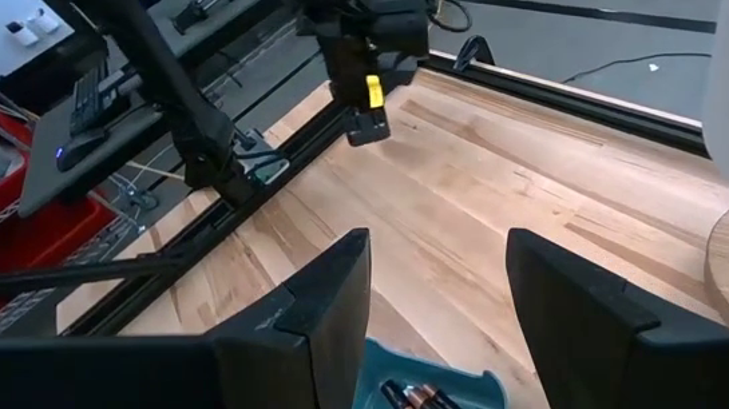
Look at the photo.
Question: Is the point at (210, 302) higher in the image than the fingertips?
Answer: no

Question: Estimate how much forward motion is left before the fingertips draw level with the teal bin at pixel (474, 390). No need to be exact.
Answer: 0.18 m

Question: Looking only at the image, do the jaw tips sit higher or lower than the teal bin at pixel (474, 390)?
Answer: higher

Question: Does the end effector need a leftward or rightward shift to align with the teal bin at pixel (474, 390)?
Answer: right

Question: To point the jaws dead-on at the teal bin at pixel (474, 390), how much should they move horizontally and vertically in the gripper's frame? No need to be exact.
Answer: 0.05 m right and 0.24 m down

